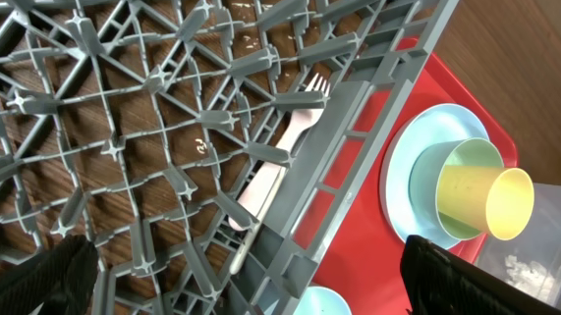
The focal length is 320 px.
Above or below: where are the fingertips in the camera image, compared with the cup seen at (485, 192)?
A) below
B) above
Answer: A) below
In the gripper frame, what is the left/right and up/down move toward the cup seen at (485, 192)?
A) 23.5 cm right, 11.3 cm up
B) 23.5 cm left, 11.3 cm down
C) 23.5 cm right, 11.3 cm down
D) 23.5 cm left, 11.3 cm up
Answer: C) 23.5 cm right, 11.3 cm down
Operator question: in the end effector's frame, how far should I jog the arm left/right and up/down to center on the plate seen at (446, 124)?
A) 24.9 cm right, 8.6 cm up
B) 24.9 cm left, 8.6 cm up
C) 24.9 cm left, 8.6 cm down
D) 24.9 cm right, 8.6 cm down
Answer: D) 24.9 cm right, 8.6 cm down
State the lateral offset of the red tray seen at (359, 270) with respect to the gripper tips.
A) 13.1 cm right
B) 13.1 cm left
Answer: A) 13.1 cm right
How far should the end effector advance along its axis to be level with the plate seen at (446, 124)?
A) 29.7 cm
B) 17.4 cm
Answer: A) 29.7 cm
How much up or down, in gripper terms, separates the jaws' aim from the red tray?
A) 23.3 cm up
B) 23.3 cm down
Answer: B) 23.3 cm down
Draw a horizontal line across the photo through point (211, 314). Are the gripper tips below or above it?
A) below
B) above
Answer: B) above
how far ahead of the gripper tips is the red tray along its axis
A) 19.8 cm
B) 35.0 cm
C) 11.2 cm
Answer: A) 19.8 cm
